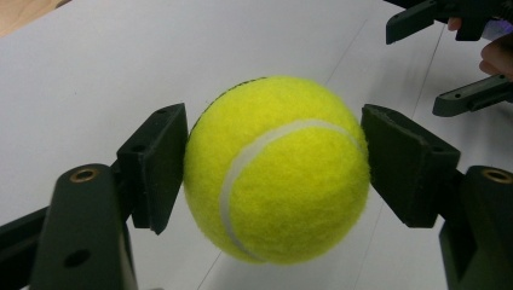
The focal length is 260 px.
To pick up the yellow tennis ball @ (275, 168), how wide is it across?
6.4cm.
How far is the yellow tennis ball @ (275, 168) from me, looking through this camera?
7.7cm.
